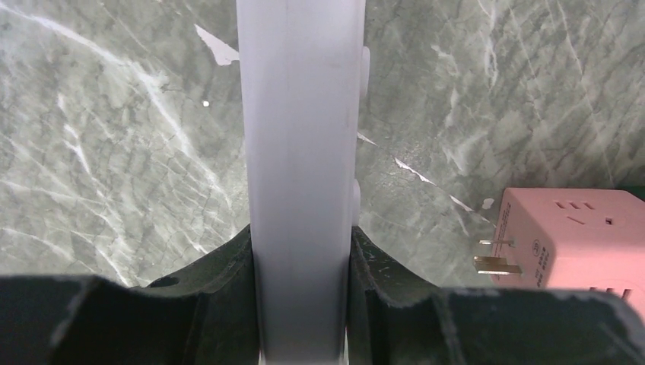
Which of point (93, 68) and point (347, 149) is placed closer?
point (347, 149)

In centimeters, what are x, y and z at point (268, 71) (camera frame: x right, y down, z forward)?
(-1.3, -2.8, 8.2)

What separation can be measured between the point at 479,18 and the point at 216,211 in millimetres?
164

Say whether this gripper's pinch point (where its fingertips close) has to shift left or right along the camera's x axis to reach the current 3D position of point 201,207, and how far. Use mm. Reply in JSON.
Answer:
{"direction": "left", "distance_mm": 62}

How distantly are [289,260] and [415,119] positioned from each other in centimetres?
10.4

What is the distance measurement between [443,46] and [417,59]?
0.01 m

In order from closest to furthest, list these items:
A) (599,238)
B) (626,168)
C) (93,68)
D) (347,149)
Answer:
(347,149) < (599,238) < (93,68) < (626,168)

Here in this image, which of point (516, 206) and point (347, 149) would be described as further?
point (516, 206)

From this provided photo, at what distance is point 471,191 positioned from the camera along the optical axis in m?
0.18

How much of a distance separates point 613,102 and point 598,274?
0.09m

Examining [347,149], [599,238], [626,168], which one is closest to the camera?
[347,149]

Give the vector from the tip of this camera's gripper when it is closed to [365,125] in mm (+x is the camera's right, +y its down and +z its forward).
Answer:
(28, -48, 18)

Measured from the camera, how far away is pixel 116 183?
178mm

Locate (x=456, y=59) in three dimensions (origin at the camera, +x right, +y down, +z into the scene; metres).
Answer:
(0.064, -0.059, 0.155)

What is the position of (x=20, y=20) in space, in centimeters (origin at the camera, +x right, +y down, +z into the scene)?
(-13.4, -7.3, 14.5)

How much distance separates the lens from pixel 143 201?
183 millimetres

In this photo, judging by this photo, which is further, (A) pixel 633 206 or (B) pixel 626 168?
(B) pixel 626 168

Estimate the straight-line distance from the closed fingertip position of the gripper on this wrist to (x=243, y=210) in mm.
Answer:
53

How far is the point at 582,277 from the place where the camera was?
0.434 ft

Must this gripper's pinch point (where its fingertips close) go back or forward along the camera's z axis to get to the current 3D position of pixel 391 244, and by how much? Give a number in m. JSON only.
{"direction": "forward", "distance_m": 0.048}

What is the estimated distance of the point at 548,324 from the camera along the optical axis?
3.2 cm

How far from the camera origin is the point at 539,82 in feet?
0.52

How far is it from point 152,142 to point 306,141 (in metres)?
0.12

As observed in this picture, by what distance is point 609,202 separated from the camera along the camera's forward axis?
15.8 cm

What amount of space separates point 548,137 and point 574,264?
0.236 ft

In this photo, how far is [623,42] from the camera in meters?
0.15

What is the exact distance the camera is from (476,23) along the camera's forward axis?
148 millimetres
